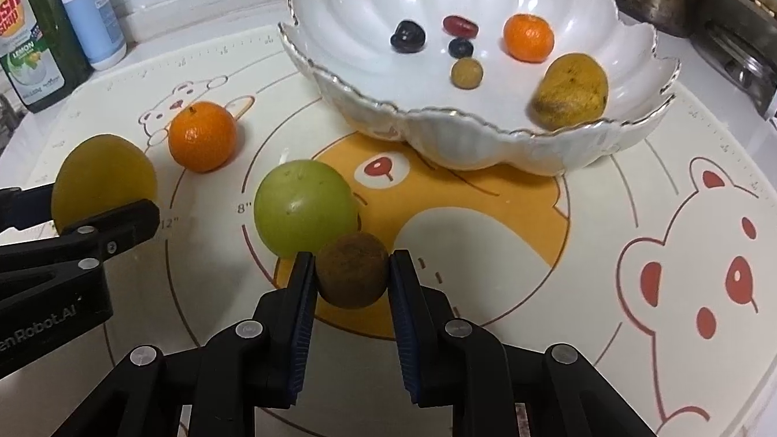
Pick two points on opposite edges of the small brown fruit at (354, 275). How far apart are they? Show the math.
Physical span ~ 2.5 cm
Endpoints: (349, 233), (358, 308)
Apparent span = sqrt((358 - 349)**2 + (308 - 233)**2) = 76 px
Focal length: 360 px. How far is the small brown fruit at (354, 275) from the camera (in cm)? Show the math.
Distance = focal length * physical span / apparent span = 360 * 2.5 / 76 = 11.8 cm
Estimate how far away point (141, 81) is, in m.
0.330
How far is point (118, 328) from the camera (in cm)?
14.6
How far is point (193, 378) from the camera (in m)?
0.063
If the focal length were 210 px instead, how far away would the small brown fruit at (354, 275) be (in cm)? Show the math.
Distance = focal length * physical span / apparent span = 210 * 2.5 / 76 = 6.9 cm
